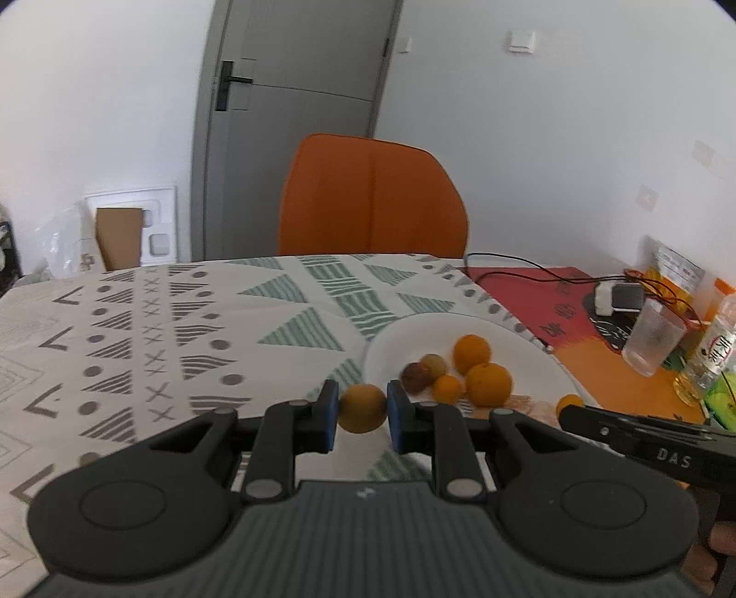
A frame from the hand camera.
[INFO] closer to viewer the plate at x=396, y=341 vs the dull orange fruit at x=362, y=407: the dull orange fruit
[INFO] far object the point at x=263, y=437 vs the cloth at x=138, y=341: the cloth at x=138, y=341
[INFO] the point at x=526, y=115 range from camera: 84.8 cm
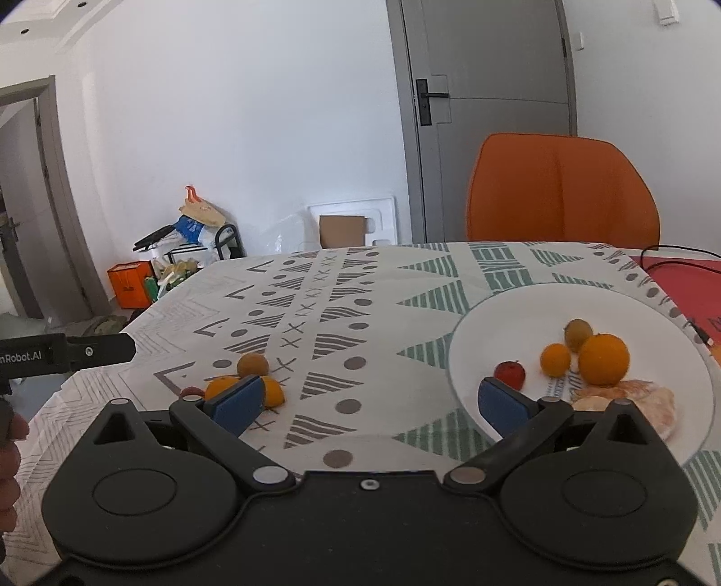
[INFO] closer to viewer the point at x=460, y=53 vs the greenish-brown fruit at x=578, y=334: the greenish-brown fruit at x=578, y=334
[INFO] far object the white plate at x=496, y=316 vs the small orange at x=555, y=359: the white plate
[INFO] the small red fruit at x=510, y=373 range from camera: 21.1 cm
